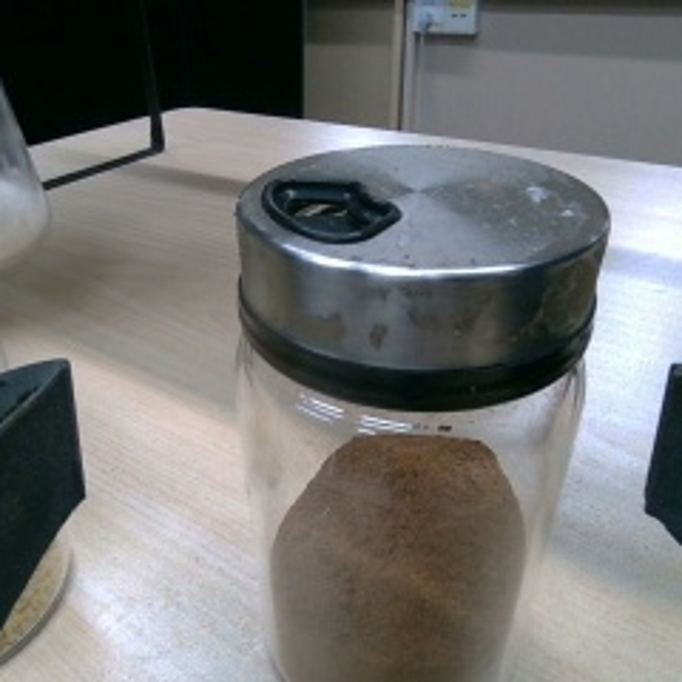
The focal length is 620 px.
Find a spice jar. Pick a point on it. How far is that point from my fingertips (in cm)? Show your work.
Where the fingertips would meet: pixel (352, 377), depth ≈ 11.2 cm
Spice jar: pixel (421, 248), depth ≈ 7.8 cm
Forward = object depth - fingertip depth = 7.8 - 11.2 = -3.4 cm
Right of the fingertips ≈ 0.6 cm
Down from the fingertips ≈ -1.8 cm
Total distance = √(forward² + right² + down²) = √((-3.4)² + 0.6² + (-1.8)²) = 3.9 cm
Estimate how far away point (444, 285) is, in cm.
7.3
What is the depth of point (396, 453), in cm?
8.7
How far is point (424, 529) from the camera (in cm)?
9.3
